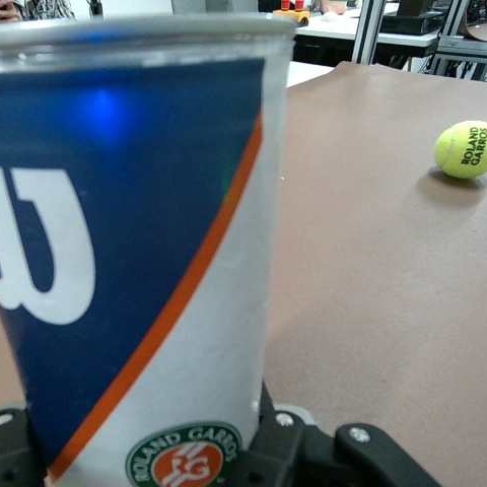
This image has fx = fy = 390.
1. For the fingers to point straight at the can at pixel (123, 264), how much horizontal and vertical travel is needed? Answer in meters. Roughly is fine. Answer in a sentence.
For the TCP to aim directly at the can at pixel (123, 264), the required in-plane correction is 0.00 meters to the left and 0.07 meters up.
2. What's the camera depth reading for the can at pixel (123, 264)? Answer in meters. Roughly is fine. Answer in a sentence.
The z-distance from the camera to the can at pixel (123, 264) is 0.07 meters.
